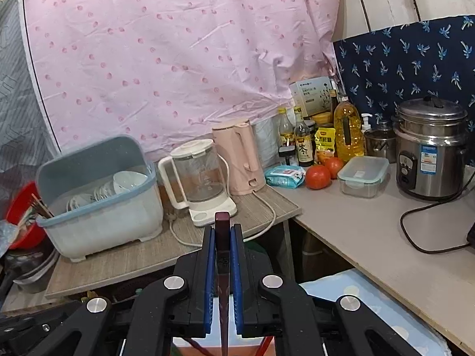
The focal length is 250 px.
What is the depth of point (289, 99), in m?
1.09
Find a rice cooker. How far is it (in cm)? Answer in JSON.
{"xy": [431, 133], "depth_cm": 48.0}
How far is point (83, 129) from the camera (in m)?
0.81
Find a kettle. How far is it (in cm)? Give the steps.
Location: (234, 138)
Endpoints: (230, 123), (248, 193)
Size in pixels = sqrt((248 - 230)^2 + (193 - 123)^2) = 72 px
Real size ≈ 24.8 cm
Distance from the camera = focal length * real size / size in pixels = 250 * 24.8 / 72 = 86.1 cm
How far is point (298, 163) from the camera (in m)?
1.01
